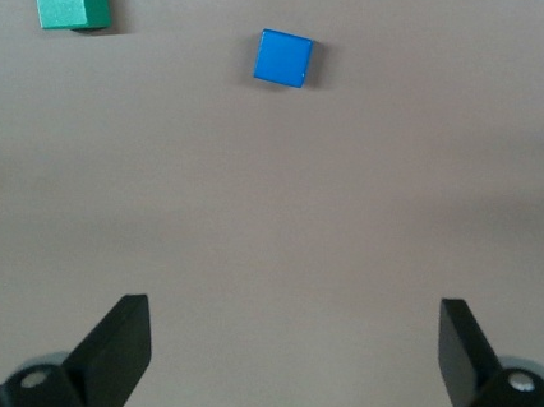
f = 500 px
### If the camera pans left, does the green cube @ x=72, y=1 leave the frame later or earlier than whatever is at the centre right now?
later

### Assuming the lens faces south, is the blue block @ x=282, y=59 east or west of the green cube @ x=72, y=1?
west

